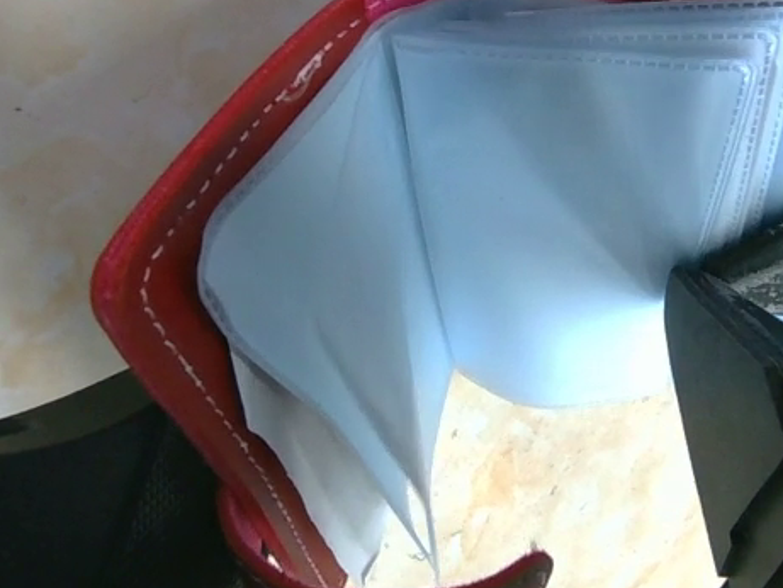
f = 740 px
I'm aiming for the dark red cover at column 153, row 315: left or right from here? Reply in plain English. Compared with the jaws, the dark red cover at column 153, row 315 is off to the left.
